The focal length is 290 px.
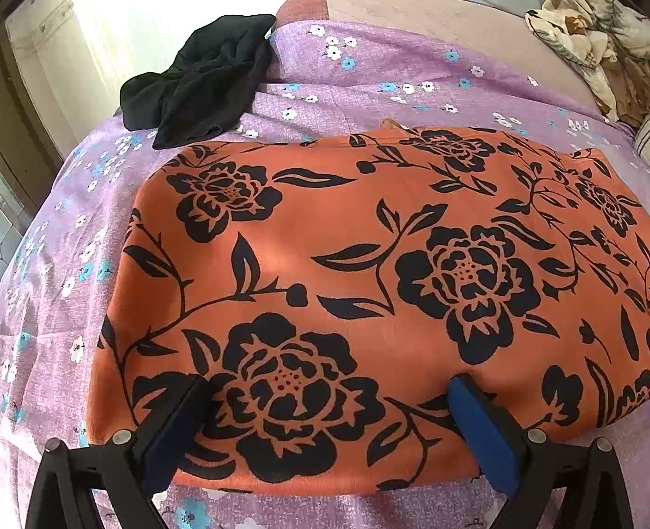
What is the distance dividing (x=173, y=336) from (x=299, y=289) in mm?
63

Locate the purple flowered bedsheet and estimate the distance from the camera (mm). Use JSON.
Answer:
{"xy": [374, 70], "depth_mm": 382}

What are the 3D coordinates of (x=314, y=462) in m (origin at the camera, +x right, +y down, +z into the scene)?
(-0.004, 0.068, 0.081)

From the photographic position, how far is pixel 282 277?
131mm

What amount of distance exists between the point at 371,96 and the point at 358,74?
0.105 meters

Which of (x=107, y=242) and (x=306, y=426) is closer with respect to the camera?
(x=306, y=426)

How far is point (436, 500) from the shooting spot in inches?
3.23

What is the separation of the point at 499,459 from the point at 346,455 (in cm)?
5.2

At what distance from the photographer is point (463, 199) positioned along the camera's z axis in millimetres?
152

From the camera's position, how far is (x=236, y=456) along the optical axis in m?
0.082

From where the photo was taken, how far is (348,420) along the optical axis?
91 millimetres

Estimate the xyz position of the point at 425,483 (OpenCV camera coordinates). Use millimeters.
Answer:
(38, 80, 77)

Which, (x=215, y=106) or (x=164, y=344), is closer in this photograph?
(x=164, y=344)

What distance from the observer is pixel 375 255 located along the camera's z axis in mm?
134

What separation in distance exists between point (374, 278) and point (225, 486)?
0.356 feet

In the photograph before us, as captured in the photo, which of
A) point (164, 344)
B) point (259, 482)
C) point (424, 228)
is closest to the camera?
point (259, 482)

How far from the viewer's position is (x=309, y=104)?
1.045 feet

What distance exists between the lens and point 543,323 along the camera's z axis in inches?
4.03
